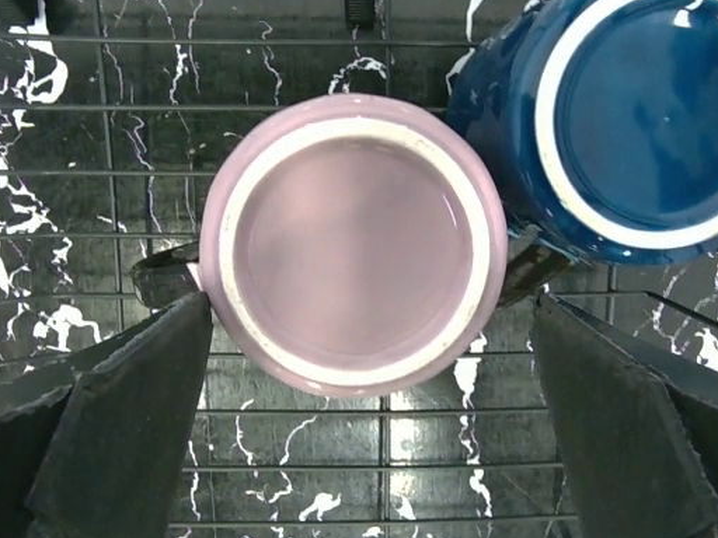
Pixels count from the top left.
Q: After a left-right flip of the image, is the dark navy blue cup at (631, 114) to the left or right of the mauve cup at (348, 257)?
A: Left.
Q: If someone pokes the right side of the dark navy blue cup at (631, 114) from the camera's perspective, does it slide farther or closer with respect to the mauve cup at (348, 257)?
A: Closer.
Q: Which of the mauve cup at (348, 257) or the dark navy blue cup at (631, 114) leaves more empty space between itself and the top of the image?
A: The mauve cup.
